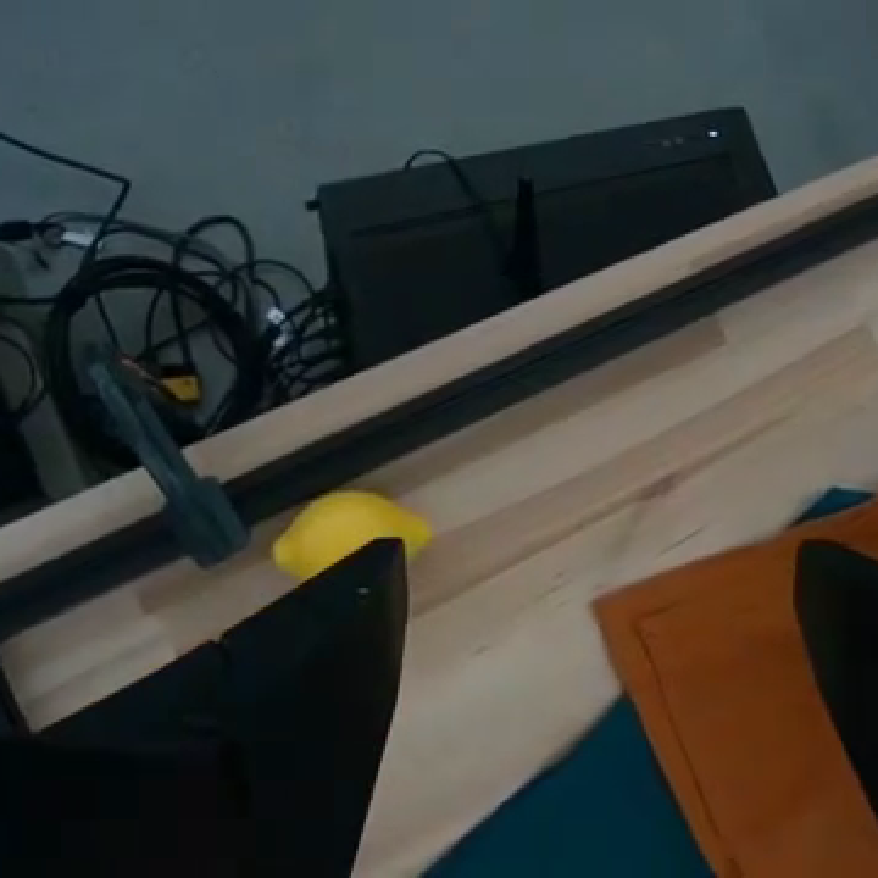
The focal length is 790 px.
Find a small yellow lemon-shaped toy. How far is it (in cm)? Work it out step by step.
Location: (347, 520)
Edge pixels: (275, 545), (418, 515)
Apparent span = sqrt((418 - 275)**2 + (545 - 515)**2) = 146 px
Real span ~ 5.8 cm
Distance from the camera = focal length * real span / apparent span = 790 * 5.8 / 146 = 31.4 cm
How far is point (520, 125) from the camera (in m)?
1.30
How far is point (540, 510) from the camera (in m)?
0.36
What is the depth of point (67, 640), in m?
0.32
